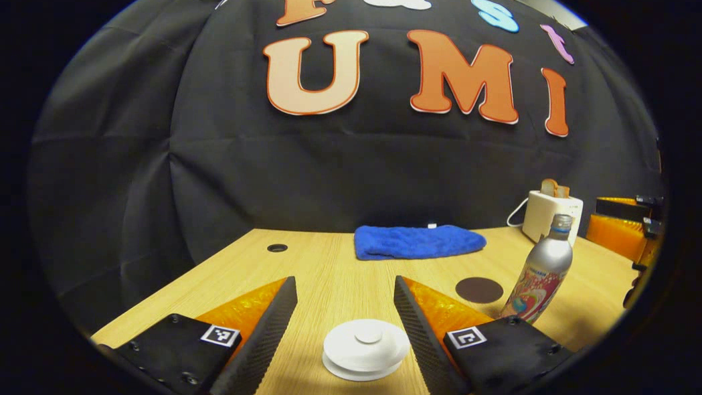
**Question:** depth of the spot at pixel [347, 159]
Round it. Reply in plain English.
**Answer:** The camera is separated from the spot at pixel [347, 159] by 59 cm.

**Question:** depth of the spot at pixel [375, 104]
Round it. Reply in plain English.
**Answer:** The camera is separated from the spot at pixel [375, 104] by 53 cm.

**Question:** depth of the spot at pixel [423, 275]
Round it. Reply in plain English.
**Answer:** The camera is separated from the spot at pixel [423, 275] by 40 cm.

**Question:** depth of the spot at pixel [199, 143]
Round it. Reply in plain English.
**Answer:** The camera is separated from the spot at pixel [199, 143] by 54 cm.

